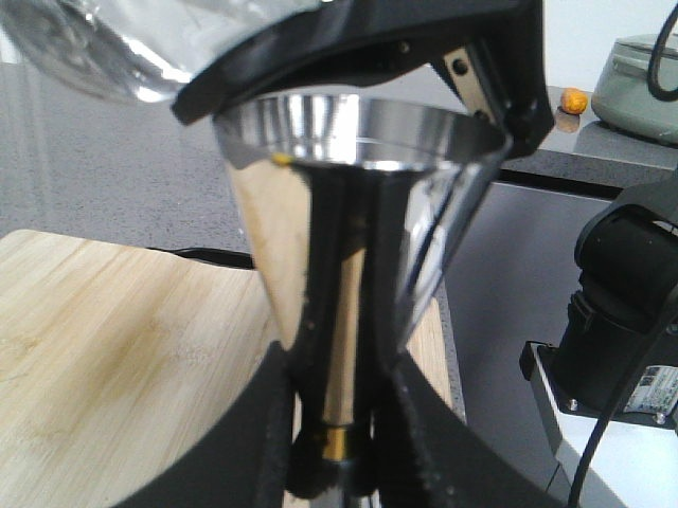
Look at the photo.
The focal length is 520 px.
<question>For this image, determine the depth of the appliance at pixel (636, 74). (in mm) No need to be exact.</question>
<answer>881mm</answer>
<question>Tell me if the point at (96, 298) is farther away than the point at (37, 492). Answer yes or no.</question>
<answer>yes</answer>
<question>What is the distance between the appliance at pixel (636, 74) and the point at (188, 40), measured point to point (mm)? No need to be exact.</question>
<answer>968mm</answer>
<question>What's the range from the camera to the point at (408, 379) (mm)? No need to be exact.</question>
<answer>91mm</answer>
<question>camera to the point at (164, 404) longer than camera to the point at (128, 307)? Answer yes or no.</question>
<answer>no</answer>
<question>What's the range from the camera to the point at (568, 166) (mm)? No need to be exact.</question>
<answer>782mm</answer>
